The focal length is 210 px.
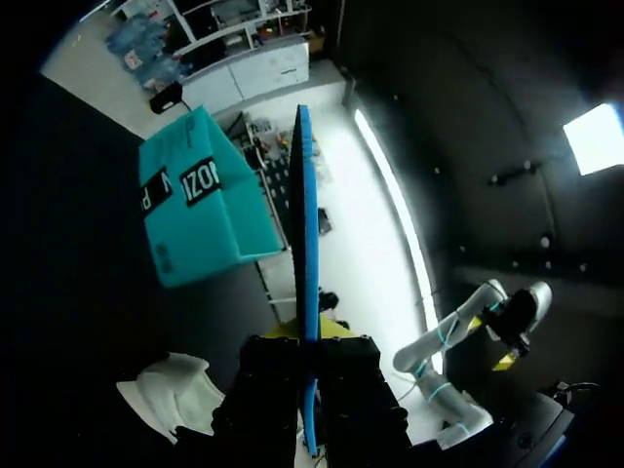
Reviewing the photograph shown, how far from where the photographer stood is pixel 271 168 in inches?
111.63

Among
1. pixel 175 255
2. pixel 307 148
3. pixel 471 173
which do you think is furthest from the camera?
pixel 471 173

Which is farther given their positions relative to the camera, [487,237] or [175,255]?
[487,237]

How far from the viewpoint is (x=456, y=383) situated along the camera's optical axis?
2707mm

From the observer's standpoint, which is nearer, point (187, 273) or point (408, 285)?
point (187, 273)

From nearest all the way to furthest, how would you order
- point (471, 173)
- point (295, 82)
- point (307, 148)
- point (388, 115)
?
1. point (307, 148)
2. point (471, 173)
3. point (295, 82)
4. point (388, 115)

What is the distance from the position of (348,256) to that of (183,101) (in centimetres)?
343.3

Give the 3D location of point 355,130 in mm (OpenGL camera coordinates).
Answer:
(796, 2018, -3374)

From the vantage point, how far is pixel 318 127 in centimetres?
334.0

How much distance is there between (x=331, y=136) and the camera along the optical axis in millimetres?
3335

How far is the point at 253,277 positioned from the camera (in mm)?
770

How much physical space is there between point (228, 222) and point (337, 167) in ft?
10.768

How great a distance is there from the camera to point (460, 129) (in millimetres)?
1838

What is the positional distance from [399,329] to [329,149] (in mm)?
3358

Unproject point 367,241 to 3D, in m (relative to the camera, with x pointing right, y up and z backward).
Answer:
(0.873, -0.032, -3.207)

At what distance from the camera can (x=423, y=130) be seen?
2.557m

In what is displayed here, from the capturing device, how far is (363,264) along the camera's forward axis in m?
3.186

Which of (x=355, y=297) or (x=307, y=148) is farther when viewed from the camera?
(x=355, y=297)

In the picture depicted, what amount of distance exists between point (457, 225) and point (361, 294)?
76.25 inches

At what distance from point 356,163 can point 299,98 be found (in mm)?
1508

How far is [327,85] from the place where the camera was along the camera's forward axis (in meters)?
2.723

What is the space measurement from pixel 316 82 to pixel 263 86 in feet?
2.937

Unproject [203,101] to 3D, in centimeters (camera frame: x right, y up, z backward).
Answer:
(-157.9, 199.2, -218.1)
